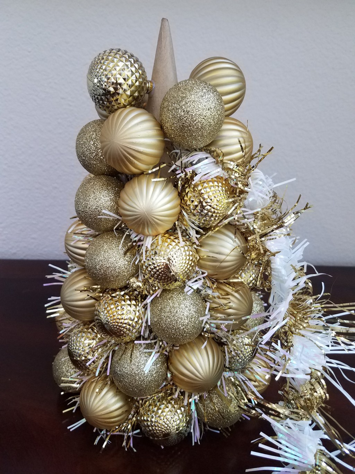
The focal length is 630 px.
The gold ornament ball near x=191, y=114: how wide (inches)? 1.6 inches.
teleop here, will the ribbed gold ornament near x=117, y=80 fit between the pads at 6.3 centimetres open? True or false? True.
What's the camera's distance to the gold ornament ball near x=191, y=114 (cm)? 36.6 centimetres.
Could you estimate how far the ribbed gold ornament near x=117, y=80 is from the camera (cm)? 37.9 centimetres.
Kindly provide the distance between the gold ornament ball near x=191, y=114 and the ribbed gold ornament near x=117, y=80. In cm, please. 5.2 centimetres.
